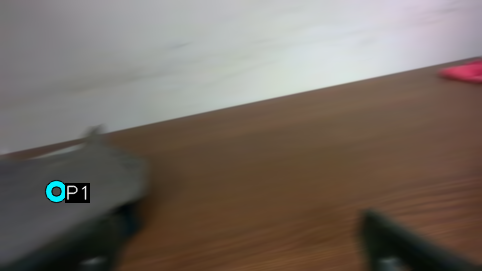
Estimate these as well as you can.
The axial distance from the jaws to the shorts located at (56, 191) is 16.0 cm.
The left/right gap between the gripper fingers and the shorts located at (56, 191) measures 22.2 cm to the left.
